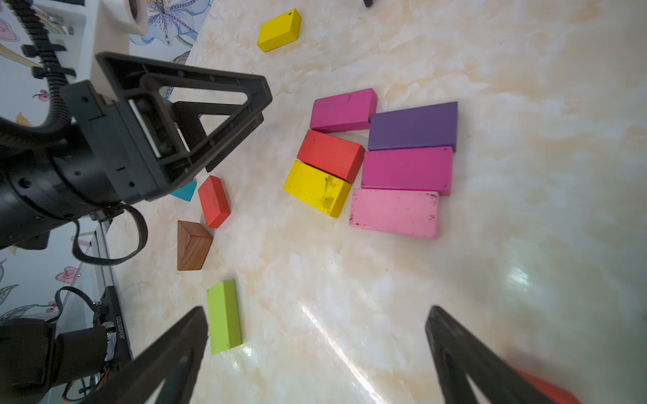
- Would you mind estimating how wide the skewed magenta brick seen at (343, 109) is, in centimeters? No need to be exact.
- Just about 3 centimeters.
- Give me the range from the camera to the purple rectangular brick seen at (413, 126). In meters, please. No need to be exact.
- 0.16 meters or so.
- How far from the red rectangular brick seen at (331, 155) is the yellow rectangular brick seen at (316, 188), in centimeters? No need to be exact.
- It's about 3 centimeters.
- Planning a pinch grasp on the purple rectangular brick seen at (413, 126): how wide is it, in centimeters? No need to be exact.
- Approximately 3 centimeters.
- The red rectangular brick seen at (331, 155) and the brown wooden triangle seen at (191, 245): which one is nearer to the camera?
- It's the red rectangular brick.
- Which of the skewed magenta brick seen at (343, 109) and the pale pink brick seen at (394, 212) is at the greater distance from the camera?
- The skewed magenta brick, I'd say.
